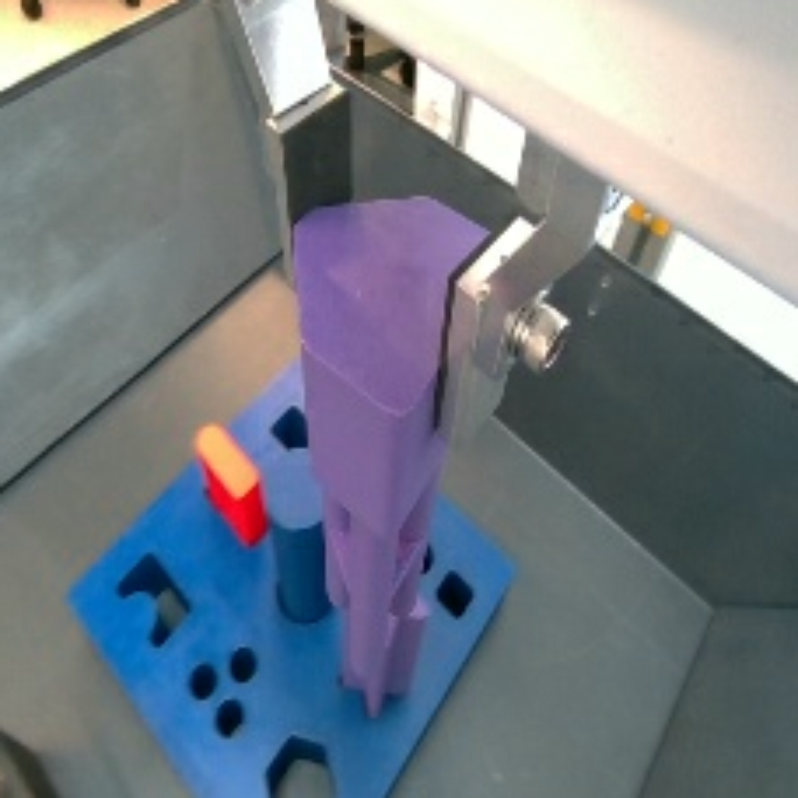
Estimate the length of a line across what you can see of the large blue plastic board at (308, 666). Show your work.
Physical size ≈ 23.8 cm
Edges: (112, 550), (422, 733)
Size in the image = √((422 - 112)² + (733 - 550)²) = 360 px
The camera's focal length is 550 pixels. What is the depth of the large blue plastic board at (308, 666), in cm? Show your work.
Depth = focal length · physical size / size in the image = 550 · 23.8 / 360 = 36.4 cm
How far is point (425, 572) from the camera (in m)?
0.41
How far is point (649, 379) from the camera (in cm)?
41.2
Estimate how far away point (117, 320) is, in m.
0.52
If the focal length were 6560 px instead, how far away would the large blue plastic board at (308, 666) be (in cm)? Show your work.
Depth = focal length · physical size / size in the image = 6560 · 23.8 / 360 = 433.7 cm
